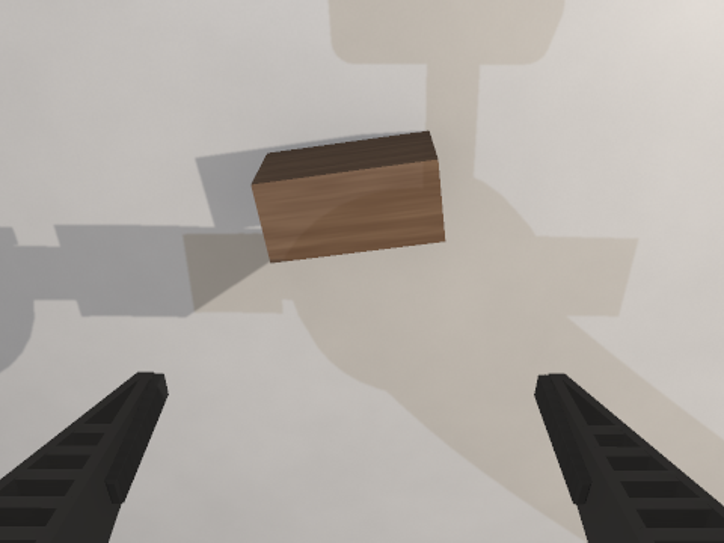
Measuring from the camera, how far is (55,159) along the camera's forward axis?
0.20 metres

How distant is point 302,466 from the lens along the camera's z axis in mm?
268

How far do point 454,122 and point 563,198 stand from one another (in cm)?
4.7

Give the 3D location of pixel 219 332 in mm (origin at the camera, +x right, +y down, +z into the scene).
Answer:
(-56, 24, 233)

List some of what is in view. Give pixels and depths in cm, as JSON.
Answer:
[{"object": "block", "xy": [350, 198], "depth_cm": 17.3}]

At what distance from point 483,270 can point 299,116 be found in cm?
8.6

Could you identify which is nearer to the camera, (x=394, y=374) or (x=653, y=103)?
(x=653, y=103)

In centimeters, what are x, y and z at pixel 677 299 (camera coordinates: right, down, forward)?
(11.9, 1.1, 22.2)

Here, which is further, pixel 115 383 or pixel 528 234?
pixel 115 383

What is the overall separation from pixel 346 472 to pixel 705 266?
0.17 metres

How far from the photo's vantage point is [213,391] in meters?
0.25

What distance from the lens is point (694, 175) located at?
19.9cm

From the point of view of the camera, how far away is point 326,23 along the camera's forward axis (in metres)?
0.18

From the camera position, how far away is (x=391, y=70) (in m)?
0.18

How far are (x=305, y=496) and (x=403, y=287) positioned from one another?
4.79 inches

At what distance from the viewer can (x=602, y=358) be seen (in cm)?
23.6

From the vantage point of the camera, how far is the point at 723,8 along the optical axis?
0.572 feet

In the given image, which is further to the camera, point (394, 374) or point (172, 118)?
point (394, 374)
